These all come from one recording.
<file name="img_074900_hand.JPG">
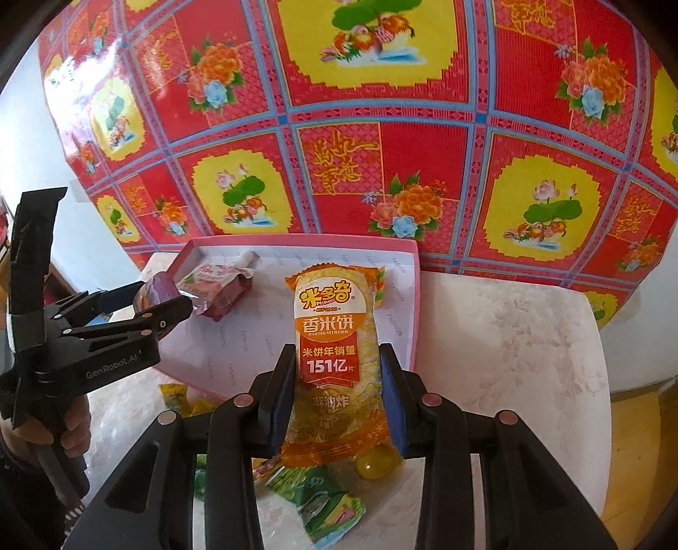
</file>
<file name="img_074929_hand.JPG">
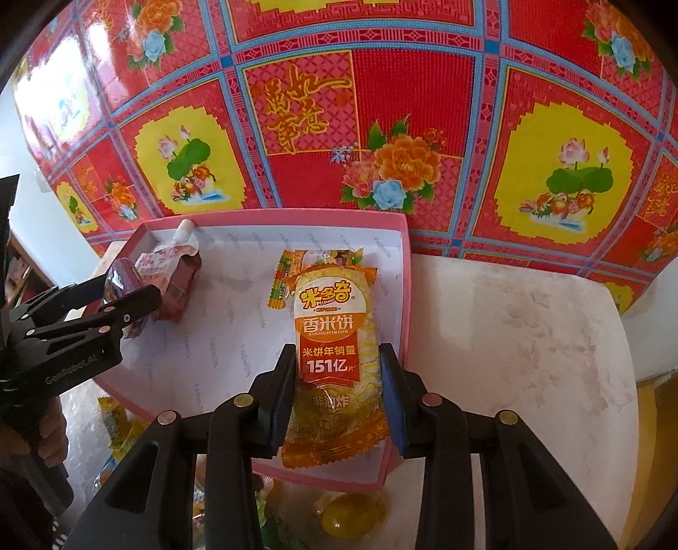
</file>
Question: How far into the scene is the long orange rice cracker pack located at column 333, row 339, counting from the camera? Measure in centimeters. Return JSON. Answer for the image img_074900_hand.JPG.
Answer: {"result_cm": 11.0}

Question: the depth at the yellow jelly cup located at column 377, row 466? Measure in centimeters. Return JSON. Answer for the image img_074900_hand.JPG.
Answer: {"result_cm": 13.3}

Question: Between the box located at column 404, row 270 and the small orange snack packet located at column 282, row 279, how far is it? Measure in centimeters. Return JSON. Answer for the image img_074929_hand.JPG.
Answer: {"result_cm": 7.7}

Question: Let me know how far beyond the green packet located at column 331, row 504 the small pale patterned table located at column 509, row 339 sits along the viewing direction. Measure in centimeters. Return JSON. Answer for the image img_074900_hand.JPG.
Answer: {"result_cm": 7.6}

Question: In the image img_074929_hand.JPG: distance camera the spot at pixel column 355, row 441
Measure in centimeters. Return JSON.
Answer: {"result_cm": 9.3}

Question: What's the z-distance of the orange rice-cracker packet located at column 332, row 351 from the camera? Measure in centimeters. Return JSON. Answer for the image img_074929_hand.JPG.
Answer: {"result_cm": 10.7}

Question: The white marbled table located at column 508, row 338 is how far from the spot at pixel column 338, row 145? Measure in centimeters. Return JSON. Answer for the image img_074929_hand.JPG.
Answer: {"result_cm": 16.4}

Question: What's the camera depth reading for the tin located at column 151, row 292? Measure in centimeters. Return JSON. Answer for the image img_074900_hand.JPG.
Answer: {"result_cm": 17.8}

